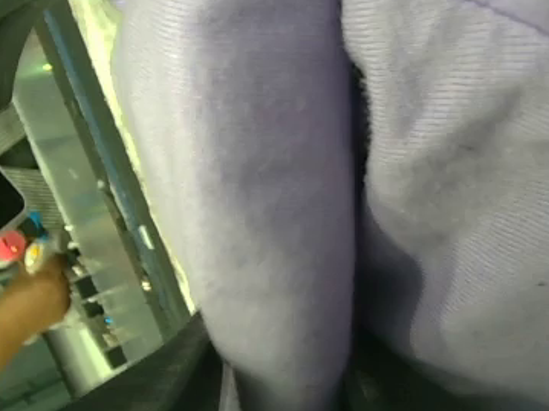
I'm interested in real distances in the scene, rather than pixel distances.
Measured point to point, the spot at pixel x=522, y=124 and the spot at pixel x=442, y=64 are 1.2 cm apart.
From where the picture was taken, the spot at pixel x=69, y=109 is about 42.1 cm away.
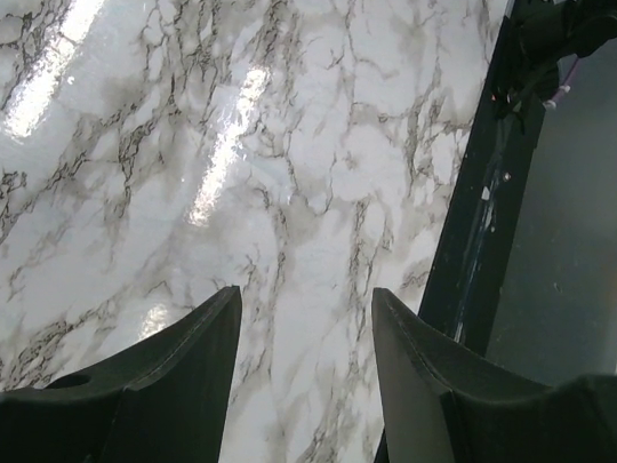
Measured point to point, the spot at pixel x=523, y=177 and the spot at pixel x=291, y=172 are 35.3 cm apart.
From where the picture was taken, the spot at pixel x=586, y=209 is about 66.9 cm away.
